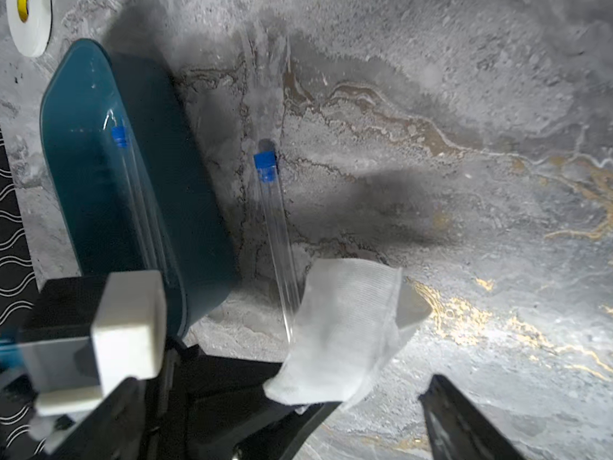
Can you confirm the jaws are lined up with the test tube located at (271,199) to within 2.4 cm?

Nope

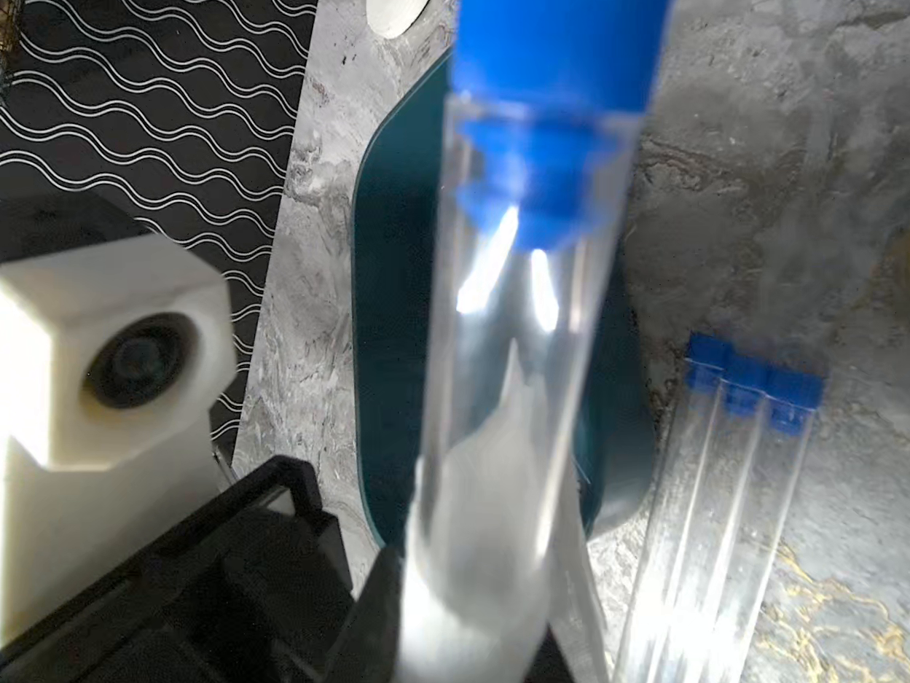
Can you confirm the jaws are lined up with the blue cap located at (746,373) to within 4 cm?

Nope

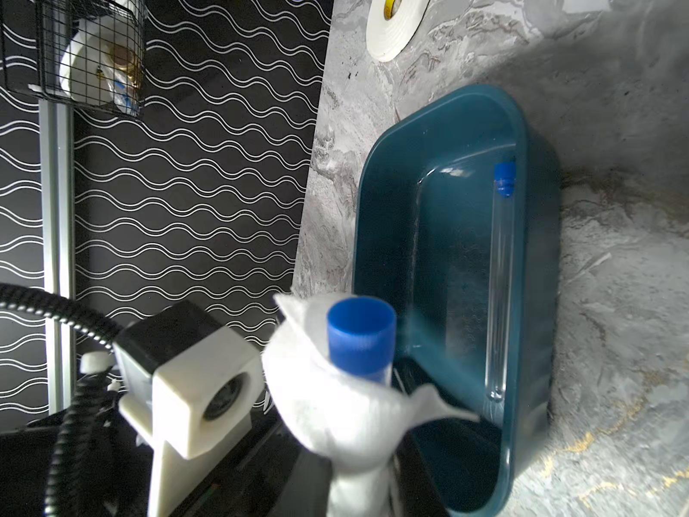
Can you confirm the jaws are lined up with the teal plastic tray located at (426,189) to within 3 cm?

Nope

